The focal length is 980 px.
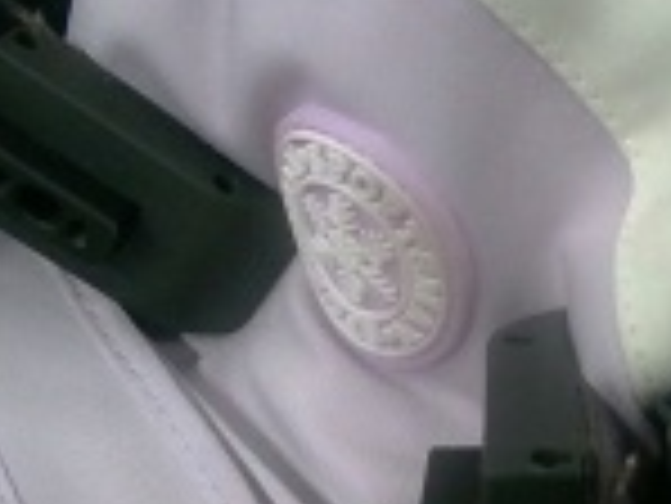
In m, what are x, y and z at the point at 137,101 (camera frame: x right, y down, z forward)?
(-0.021, -0.016, 0.113)

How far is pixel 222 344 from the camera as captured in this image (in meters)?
0.12

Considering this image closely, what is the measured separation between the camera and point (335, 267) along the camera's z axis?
10.8 cm

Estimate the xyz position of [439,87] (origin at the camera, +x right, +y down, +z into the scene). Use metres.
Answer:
(0.010, -0.016, 0.097)

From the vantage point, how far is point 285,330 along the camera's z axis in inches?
4.58

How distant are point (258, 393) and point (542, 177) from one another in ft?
0.14

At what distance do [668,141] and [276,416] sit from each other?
5.5 cm

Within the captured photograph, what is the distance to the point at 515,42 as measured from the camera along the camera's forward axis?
0.302ft

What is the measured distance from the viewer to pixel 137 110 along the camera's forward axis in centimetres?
10.9

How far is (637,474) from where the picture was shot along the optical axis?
0.290ft

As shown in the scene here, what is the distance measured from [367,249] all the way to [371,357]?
0.041ft

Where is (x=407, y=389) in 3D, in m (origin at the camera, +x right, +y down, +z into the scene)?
(0.008, 0.015, 0.110)

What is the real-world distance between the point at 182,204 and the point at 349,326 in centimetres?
2.2

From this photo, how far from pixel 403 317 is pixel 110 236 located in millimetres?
30

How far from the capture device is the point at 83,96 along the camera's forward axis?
0.365 ft

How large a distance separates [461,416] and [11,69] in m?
0.07

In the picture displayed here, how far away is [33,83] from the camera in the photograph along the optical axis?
12.0 centimetres

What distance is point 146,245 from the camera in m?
0.10
